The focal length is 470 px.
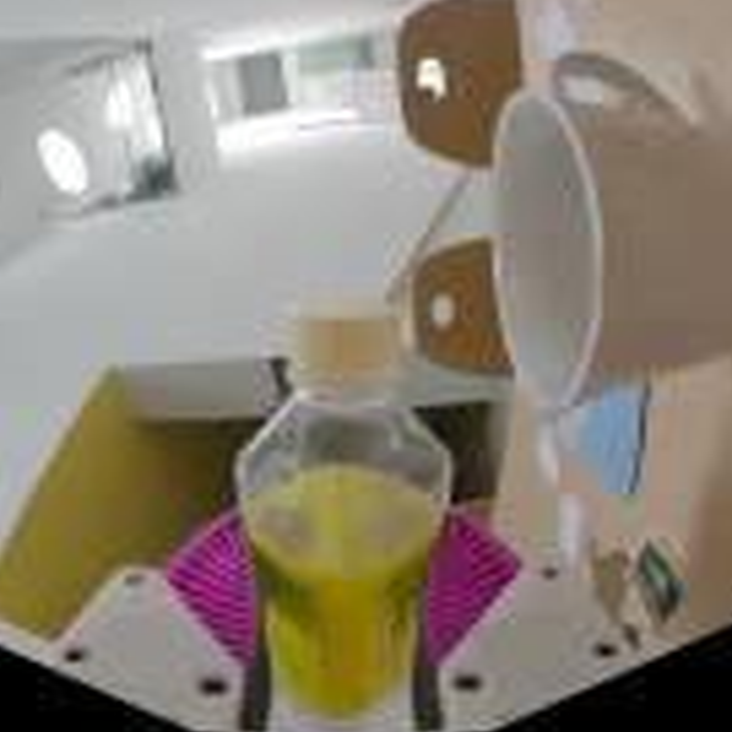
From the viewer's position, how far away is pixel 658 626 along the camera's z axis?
0.722 ft

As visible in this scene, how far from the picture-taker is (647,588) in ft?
0.801

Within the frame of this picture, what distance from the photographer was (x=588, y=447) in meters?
0.360

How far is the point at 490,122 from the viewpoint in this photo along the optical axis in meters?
0.762

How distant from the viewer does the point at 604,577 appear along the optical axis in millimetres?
316
